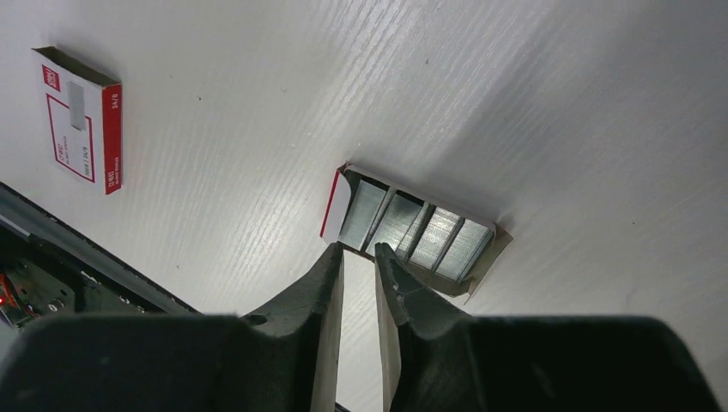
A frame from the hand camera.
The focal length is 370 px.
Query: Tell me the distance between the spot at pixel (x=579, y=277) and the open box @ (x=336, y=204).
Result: Roughly 10.6 cm
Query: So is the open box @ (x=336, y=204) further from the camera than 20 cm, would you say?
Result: No
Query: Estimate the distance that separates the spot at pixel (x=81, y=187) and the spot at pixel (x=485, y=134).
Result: Roughly 24.2 cm
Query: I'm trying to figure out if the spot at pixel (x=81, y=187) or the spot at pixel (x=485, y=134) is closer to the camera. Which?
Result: The spot at pixel (x=485, y=134)
